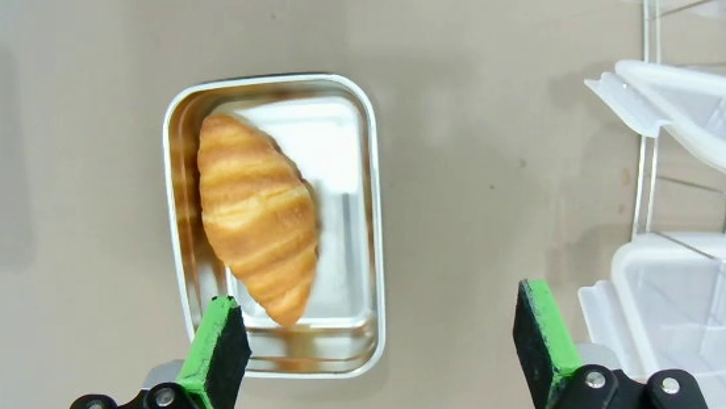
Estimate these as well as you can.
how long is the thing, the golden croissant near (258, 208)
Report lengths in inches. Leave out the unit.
4.7
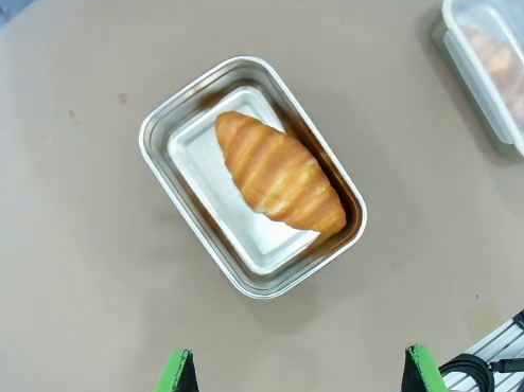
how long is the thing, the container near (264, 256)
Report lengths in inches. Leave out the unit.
7.5
